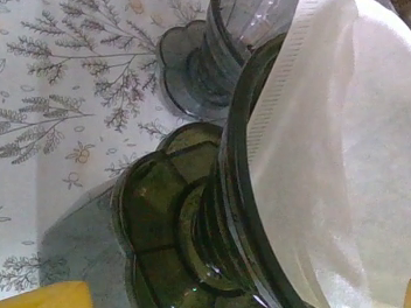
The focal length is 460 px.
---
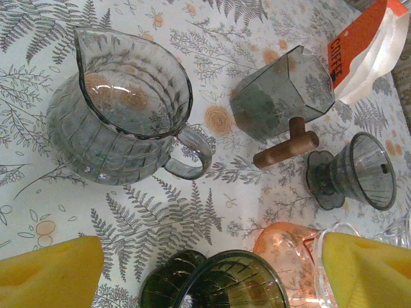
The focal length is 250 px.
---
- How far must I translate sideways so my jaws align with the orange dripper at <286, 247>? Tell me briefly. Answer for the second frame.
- Estimate: 9.8 cm right.
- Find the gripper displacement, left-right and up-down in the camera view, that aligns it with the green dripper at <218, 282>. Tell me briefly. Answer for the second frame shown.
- Jog 0.8 cm right and 12.7 cm down.
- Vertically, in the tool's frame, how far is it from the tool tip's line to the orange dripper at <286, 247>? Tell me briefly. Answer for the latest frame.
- 17.4 cm down.
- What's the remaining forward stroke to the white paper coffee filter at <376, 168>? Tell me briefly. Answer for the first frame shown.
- It's 7.6 cm.
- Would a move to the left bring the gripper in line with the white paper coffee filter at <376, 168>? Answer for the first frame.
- no
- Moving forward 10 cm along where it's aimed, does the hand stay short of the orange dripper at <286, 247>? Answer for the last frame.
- yes
